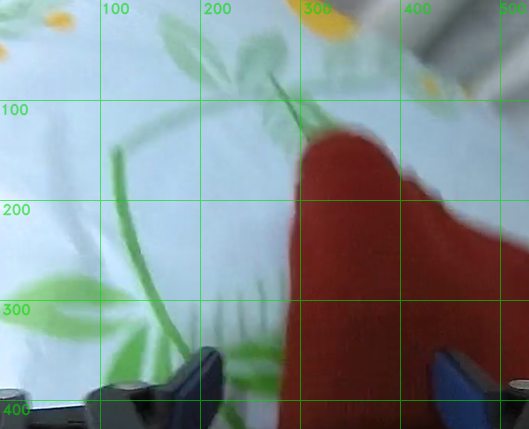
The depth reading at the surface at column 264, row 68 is thirty-one centimetres.
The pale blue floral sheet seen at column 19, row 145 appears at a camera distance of twenty-three centimetres.
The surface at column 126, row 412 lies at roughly nine centimetres from the camera.
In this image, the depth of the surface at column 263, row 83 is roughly thirty centimetres.
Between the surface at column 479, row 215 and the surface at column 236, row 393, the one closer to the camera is the surface at column 236, row 393.
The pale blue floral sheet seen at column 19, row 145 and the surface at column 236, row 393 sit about fourteen centimetres from each other.
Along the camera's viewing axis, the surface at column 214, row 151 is twenty-seven centimetres out.
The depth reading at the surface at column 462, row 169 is thirty-three centimetres.
